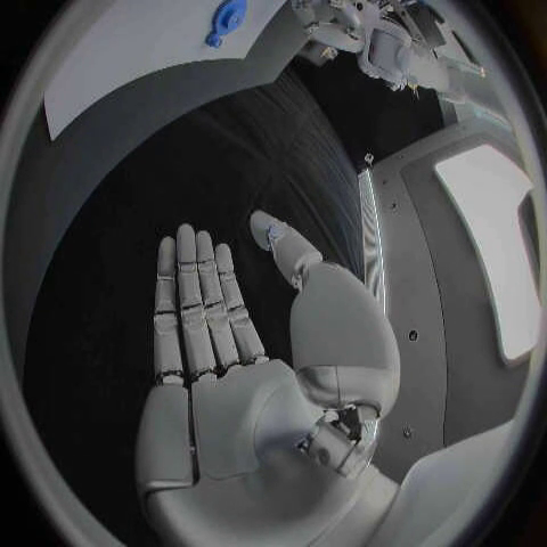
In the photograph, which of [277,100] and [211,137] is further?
[277,100]

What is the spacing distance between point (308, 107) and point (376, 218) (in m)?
1.20

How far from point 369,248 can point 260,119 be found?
133.2 centimetres

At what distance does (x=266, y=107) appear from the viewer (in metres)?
0.81

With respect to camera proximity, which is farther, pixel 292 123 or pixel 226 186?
pixel 292 123

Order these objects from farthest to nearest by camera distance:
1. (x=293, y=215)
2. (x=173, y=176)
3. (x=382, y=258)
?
1. (x=382, y=258)
2. (x=293, y=215)
3. (x=173, y=176)

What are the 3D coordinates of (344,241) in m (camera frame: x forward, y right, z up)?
(1.142, 0.613, 0.205)

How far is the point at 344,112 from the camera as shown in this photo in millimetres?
1311

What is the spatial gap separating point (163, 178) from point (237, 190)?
30.8cm

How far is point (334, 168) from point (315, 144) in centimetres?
28.3

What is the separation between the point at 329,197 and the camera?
43.07 inches

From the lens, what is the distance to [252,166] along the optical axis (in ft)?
2.25

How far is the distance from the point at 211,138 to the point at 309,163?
2.357ft

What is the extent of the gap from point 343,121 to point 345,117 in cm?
4.9

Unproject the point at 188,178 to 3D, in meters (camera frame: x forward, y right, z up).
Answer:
(0.496, -0.308, 0.289)

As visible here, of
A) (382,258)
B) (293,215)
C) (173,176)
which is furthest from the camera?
(382,258)

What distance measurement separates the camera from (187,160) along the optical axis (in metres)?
0.50

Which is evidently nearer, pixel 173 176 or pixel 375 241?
pixel 173 176

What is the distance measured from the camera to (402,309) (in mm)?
955

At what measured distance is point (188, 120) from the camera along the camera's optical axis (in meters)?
0.50

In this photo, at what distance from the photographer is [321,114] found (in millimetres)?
1364

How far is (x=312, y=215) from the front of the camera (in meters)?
0.91

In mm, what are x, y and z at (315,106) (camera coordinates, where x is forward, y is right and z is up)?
(1296, 521, 1507)
